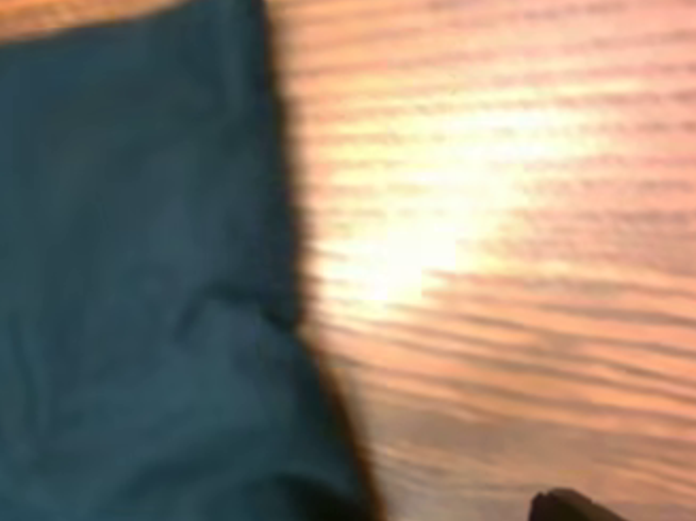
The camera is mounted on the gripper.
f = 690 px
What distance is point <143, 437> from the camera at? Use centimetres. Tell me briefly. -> Approximately 21.4 centimeters.
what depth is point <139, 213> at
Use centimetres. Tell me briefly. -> Looks like 21.9 centimeters.
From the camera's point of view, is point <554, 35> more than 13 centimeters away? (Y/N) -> Y
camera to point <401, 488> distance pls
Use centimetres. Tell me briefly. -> It's roughly 24.0 centimeters from the lens.
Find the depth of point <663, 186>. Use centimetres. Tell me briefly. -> It's roughly 23.0 centimeters from the lens.
